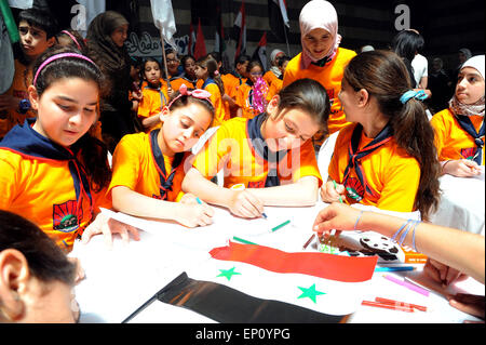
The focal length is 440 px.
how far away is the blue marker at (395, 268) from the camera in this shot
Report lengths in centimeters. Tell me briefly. About 115.0 cm from the camera.
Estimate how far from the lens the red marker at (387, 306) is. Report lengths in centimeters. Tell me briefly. 98.7 cm from the camera.
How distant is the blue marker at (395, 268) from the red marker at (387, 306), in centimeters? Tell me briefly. Just about 18.7 cm.
